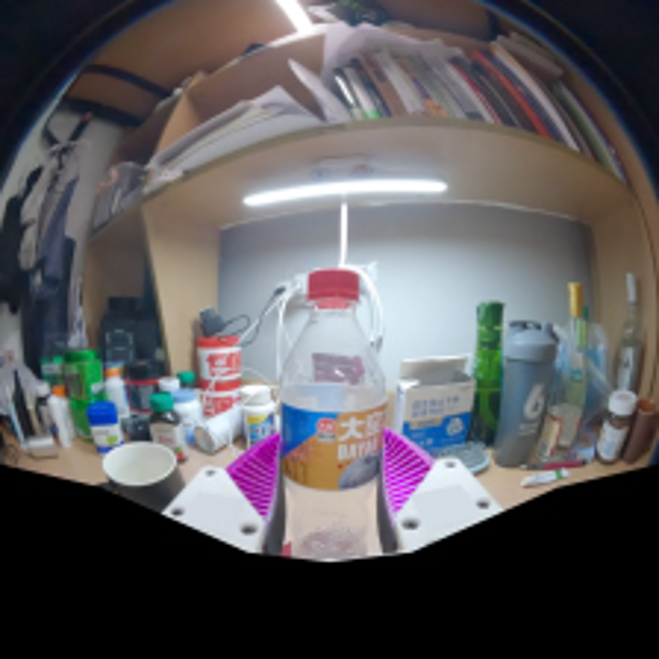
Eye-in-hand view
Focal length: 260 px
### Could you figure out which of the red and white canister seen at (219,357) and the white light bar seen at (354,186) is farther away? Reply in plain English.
the red and white canister

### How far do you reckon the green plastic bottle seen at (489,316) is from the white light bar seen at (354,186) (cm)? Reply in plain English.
It comes to 30.5 cm.

